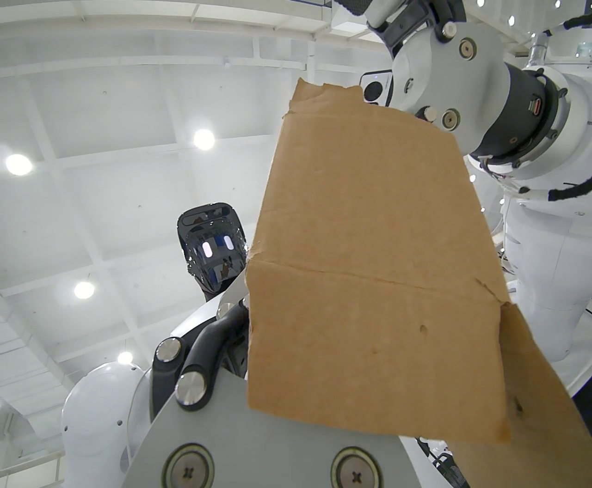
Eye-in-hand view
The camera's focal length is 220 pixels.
### Please estimate how far the spot at pixel [198, 120] lies from the carton panel at pixel [369, 277].
A) 2.43 m
B) 4.99 m
C) 7.14 m
D) 3.48 m
D

### Please estimate how far the spot at pixel [131, 347] lies from the spot at pixel [95, 320].
A) 1.75 m
B) 0.89 m
B

### Please estimate how far the spot at pixel [156, 179] lies from the spot at pixel [199, 104].
A) 0.45 m
B) 1.93 m
C) 0.74 m
D) 1.19 m
D

### Please estimate how far the spot at pixel [459, 303] lies from the spot at pixel [83, 360].
A) 6.00 m
B) 13.15 m
A

### Is the separation between the carton panel at pixel [369, 277] and the camera under 0.13 m?
A) No
B) Yes
B

### Please report the distance between the lens and the spot at pixel [199, 104].
A) 30.44 m
B) 6.33 m
C) 13.88 m
D) 2.88 m
D

### distance from camera to the spot at pixel [198, 120]?
A) 2.96 m
B) 1.44 m
C) 0.70 m
D) 6.06 m
A

### Which has the larger distance to the camera, the spot at pixel [95, 320] or the spot at pixel [459, 303]?
A) the spot at pixel [459, 303]
B) the spot at pixel [95, 320]
B

